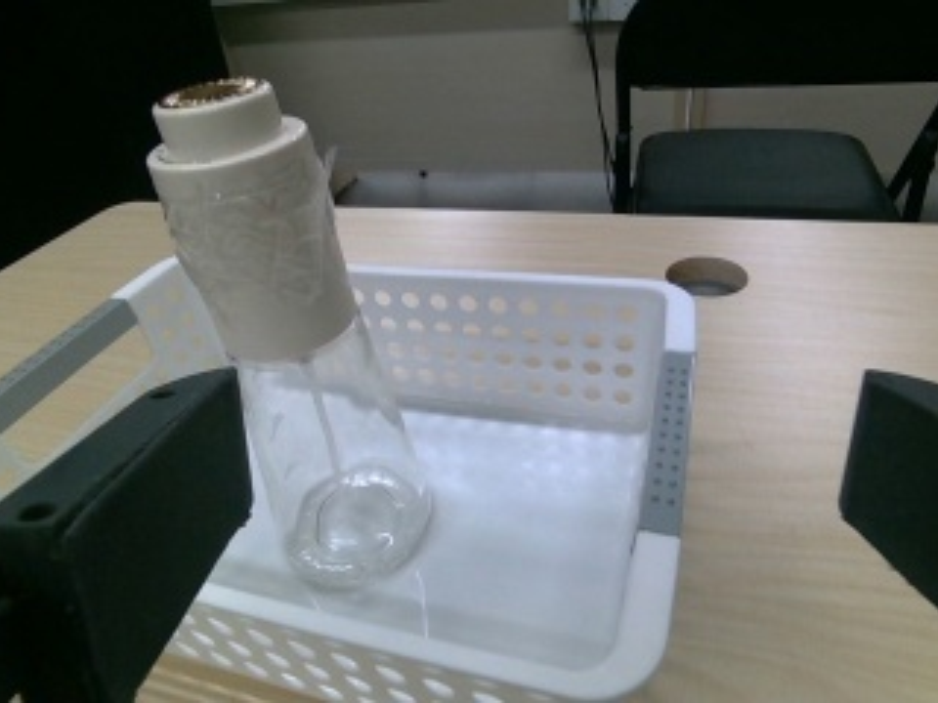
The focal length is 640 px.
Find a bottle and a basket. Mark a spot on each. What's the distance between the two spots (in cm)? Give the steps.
Bottle: at (238, 174), depth ≈ 16.1 cm
Basket: at (534, 361), depth ≈ 29.7 cm
Difference across the image ≈ 9.9 cm
Depth difference = 29.7 - 16.1 = 13.6 cm
Total distance = √(difference across the image² + depth difference²) = √(9.9² + 13.6²) = 16.8 cm
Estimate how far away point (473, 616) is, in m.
0.231
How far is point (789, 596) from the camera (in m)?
0.228
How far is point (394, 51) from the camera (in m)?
1.561
